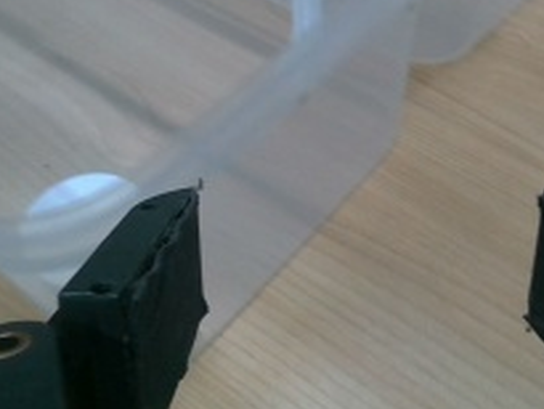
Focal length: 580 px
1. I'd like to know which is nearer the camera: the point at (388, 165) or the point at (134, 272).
the point at (134, 272)
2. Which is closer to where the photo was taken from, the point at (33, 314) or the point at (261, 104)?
the point at (261, 104)
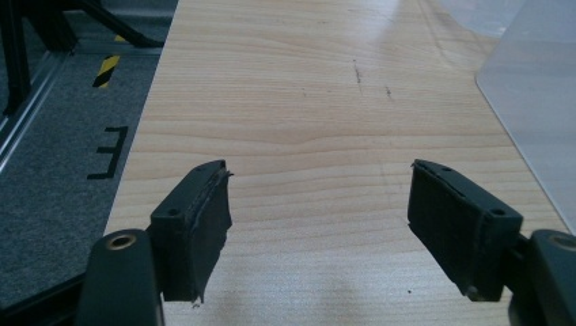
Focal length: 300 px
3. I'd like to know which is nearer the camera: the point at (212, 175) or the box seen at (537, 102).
the point at (212, 175)
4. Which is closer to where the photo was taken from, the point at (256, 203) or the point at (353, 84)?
the point at (256, 203)
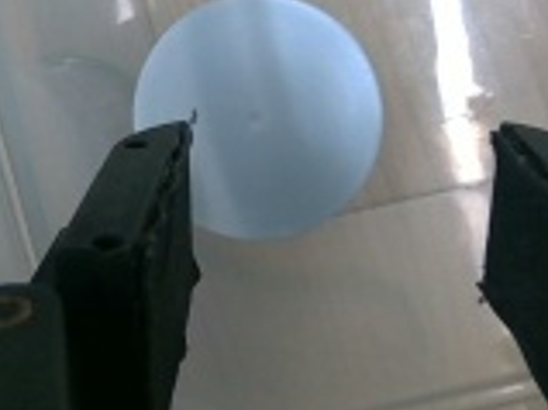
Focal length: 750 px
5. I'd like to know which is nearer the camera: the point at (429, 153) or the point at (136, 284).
the point at (136, 284)
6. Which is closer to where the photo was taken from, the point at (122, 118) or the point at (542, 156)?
the point at (542, 156)
